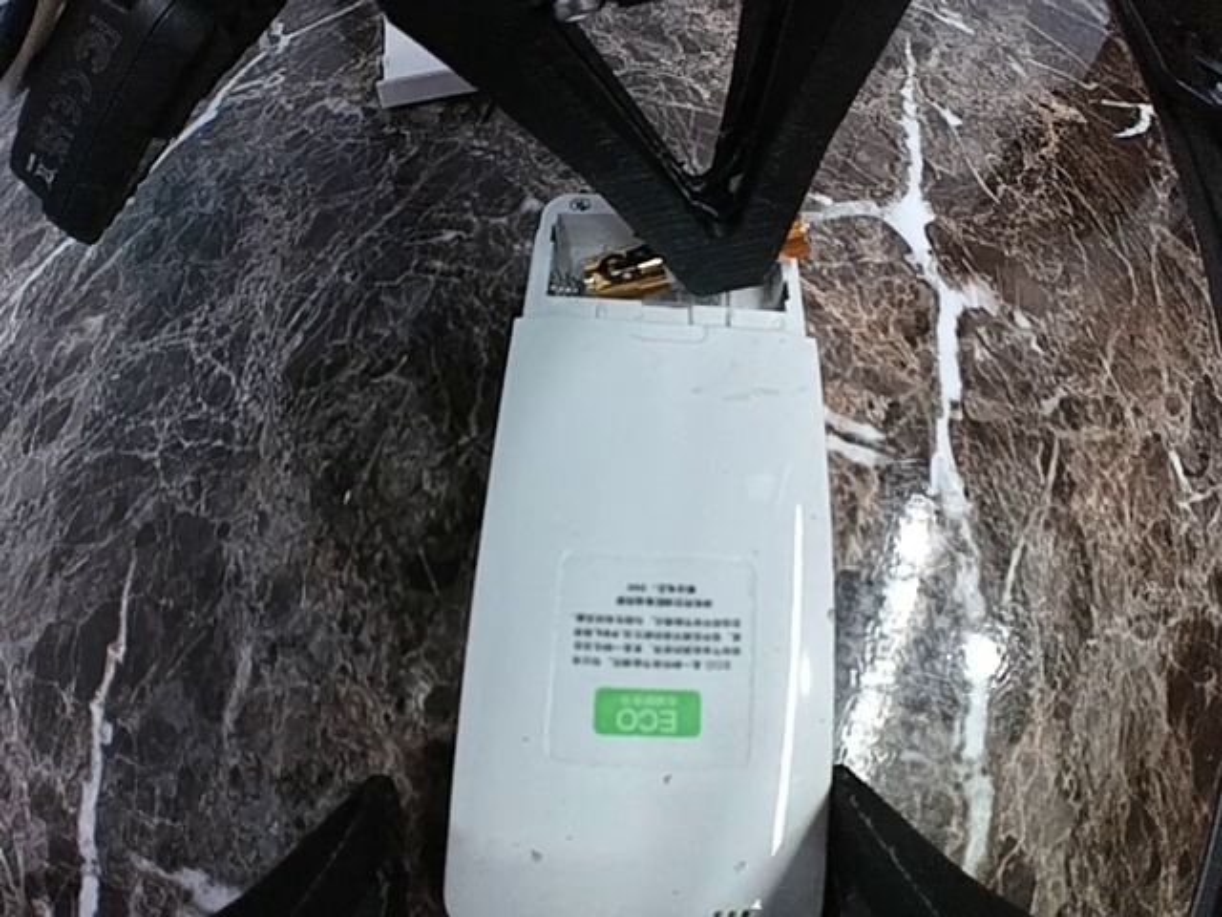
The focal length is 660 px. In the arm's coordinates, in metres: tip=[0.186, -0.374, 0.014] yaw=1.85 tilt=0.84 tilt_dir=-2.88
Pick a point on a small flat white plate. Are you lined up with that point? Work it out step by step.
Small flat white plate: at (424, 81)
Where the gripper would land if lowered straight down: (610, 808)
Error right in the image ≈ -0.048 m
Error up in the image ≈ 0.172 m
Image right, in the arm's axes = (cos(yaw), sin(yaw)) = (cos(1.85), sin(1.85)) = (-0.276, 0.961)
Image up, in the arm's axes = (-sin(yaw), cos(yaw)) = (-0.961, -0.276)
Move = error right · image right + error up · image up = -0.048 · (-0.276, 0.961) + 0.172 · (-0.961, -0.276) = (-0.152, -0.094) m
New position = tip + move = (0.186, -0.374) + (-0.152, -0.094) = (0.034, -0.468) m
Length of the move = √((-0.152)² + (-0.094)²) = 0.179 m
Lined up (within 0.02 m)? 0.179 ≥ 0.02, so no
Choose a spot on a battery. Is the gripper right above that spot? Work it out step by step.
Battery: at (621, 268)
Where the gripper would land if lowered straight down: (610, 808)
Error right in the image ≈ 0.004 m
Error up in the image ≈ 0.093 m
Image right, in the arm's axes = (cos(yaw), sin(yaw)) = (cos(1.85), sin(1.85)) = (-0.276, 0.961)
Image up, in the arm's axes = (-sin(yaw), cos(yaw)) = (-0.961, -0.276)
Move = error right · image right + error up · image up = 0.004 · (-0.276, 0.961) + 0.093 · (-0.961, -0.276) = (-0.090, -0.022) m
New position = tip + move = (0.186, -0.374) + (-0.090, -0.022) = (0.096, -0.396) m
Length of the move = √((-0.090)² + (-0.022)²) = 0.093 m
Lined up (within 0.02 m)? 0.093 ≥ 0.02, so no
